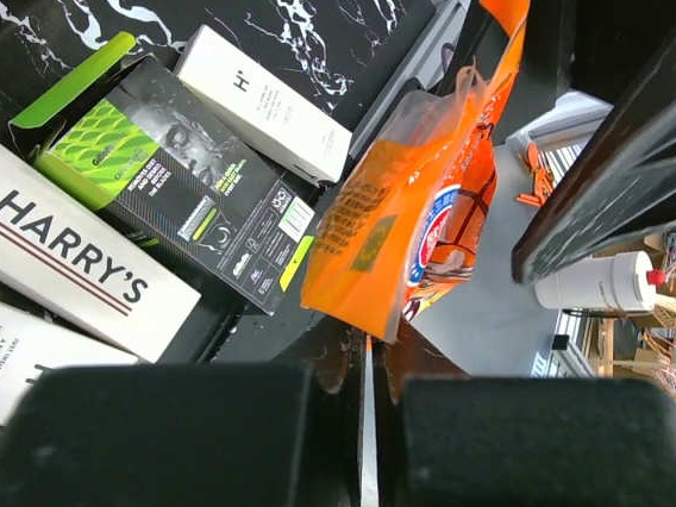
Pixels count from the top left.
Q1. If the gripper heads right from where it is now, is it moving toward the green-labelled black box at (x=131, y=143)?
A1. Nope.

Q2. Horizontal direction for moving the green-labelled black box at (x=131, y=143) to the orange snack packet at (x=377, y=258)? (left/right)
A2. Right.

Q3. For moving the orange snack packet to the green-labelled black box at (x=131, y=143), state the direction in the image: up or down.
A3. Up.

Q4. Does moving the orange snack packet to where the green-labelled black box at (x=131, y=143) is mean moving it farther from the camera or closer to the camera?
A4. Farther.

